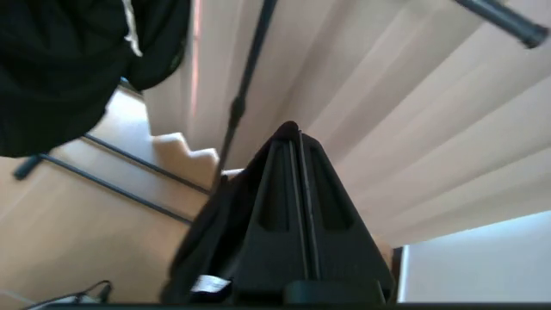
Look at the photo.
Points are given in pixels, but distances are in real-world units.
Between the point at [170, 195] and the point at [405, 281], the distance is 1155 millimetres.
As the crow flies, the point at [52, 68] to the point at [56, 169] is 849 millimetres.
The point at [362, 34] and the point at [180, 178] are 992 millimetres apart.
